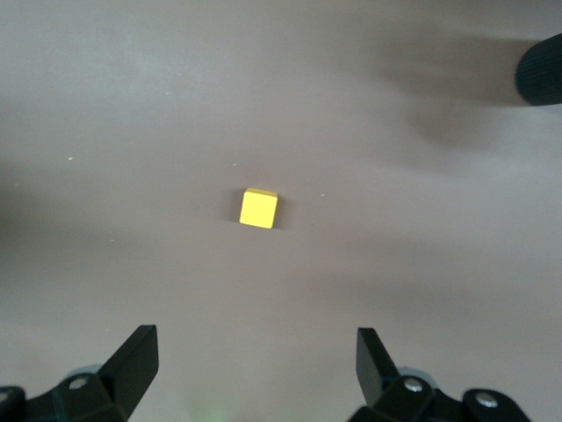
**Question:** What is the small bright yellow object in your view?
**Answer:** A yellow block

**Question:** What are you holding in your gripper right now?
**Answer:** Nothing

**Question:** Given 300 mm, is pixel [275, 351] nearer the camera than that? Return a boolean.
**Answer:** False

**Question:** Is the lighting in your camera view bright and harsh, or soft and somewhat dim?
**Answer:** Soft and somewhat dim

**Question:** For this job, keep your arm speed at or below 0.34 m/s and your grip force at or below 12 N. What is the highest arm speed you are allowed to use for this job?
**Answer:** Your arm speed must not go above 0.34 m/s.

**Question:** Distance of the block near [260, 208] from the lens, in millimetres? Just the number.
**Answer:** 515

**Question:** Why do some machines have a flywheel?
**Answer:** A flywheel stores rotational energy and helps keep the machine's speed steady.

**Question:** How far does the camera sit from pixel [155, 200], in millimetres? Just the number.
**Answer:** 558

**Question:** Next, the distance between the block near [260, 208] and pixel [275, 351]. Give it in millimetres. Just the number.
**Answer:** 277

